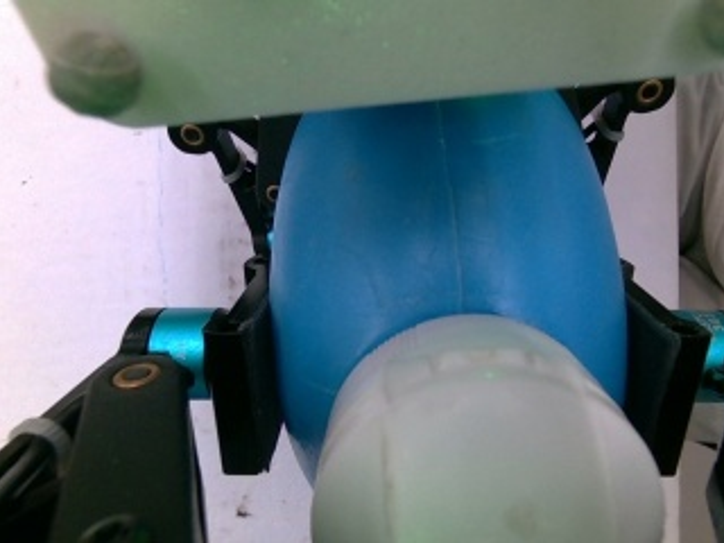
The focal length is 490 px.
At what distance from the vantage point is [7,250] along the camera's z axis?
0.963 feet

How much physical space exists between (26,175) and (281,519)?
248 mm

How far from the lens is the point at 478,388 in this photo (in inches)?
2.23

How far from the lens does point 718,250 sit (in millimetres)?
374

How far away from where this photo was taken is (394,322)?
7.5 centimetres

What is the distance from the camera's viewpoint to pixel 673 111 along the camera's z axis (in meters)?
0.277

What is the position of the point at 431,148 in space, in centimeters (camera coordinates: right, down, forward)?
(1.1, -1.9, 7.7)

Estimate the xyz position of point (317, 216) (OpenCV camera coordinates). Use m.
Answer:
(-0.007, -0.009, 0.083)

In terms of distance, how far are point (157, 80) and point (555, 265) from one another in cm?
6.1

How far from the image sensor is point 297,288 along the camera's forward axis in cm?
8.4

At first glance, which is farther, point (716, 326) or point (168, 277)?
point (168, 277)

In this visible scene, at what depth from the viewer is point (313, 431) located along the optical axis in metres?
0.082

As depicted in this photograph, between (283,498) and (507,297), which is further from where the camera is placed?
(283,498)

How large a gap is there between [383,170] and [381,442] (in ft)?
0.140

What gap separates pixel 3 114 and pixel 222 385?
0.299 meters

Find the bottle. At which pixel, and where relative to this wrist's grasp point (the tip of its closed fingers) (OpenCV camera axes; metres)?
[442, 247], offset (-0.004, -0.011, -0.038)

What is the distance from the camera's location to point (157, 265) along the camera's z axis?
0.951 feet

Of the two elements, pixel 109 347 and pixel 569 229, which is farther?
pixel 109 347
